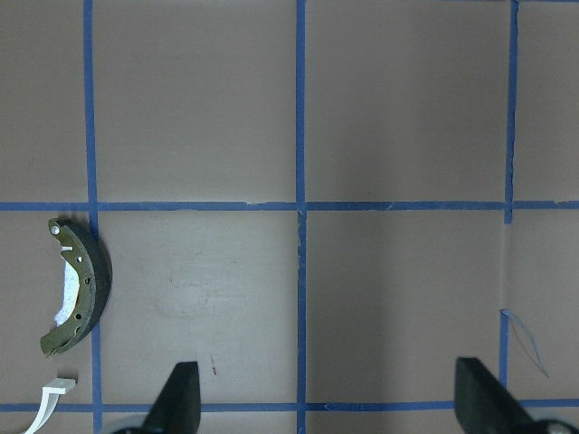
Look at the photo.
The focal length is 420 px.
<question>Can the camera see the brake shoe right now? Yes or no?</question>
<answer>yes</answer>
